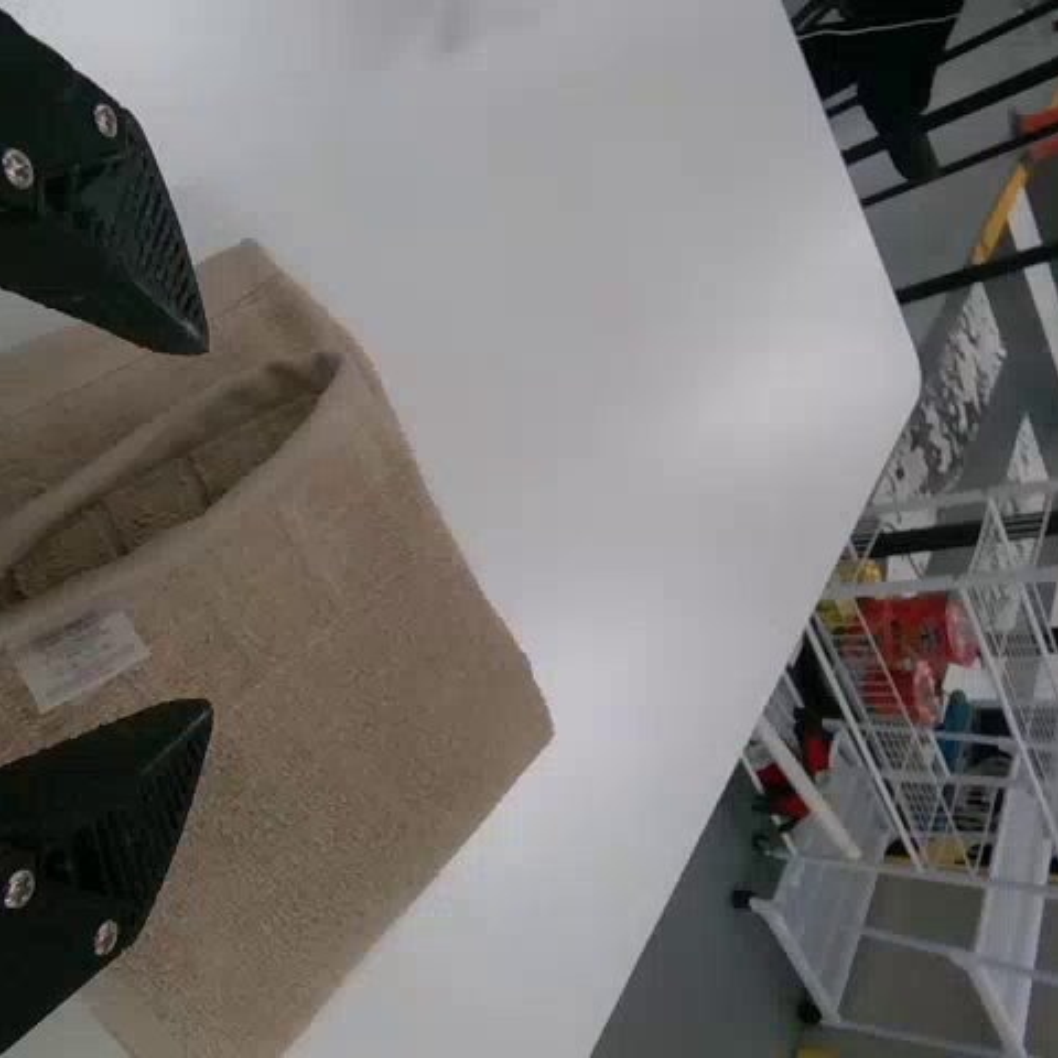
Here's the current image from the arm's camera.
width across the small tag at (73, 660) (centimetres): 1.8
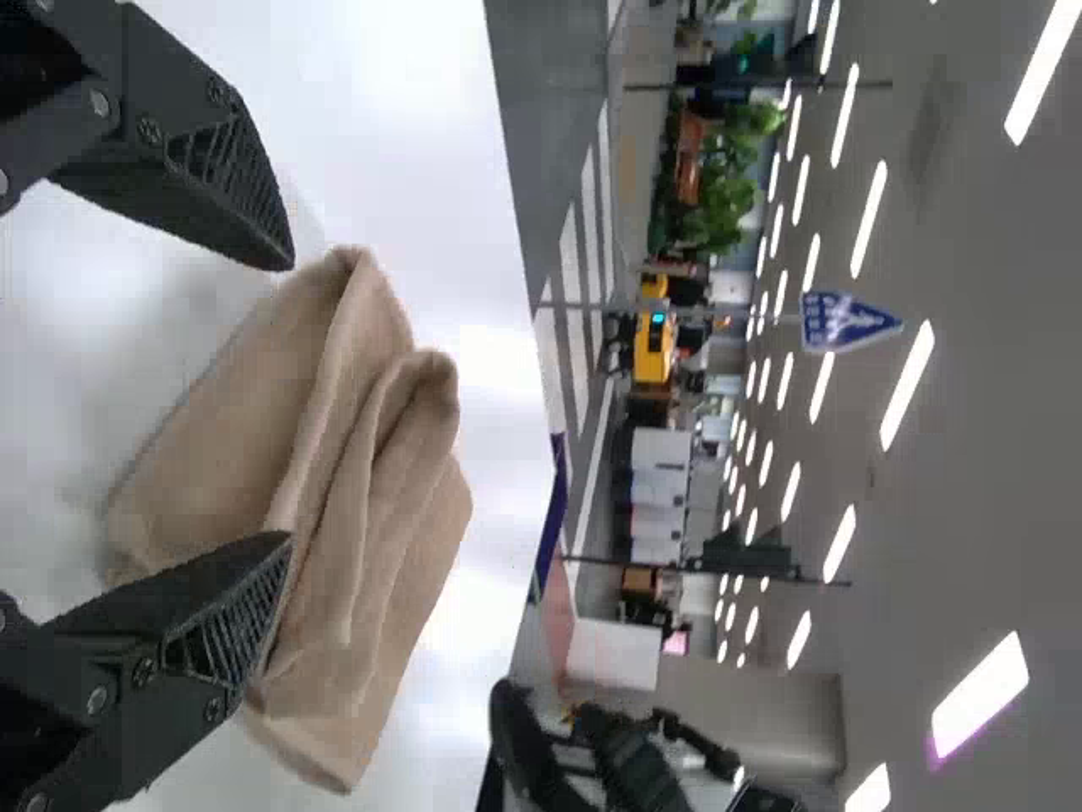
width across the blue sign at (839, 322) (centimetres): 46.6
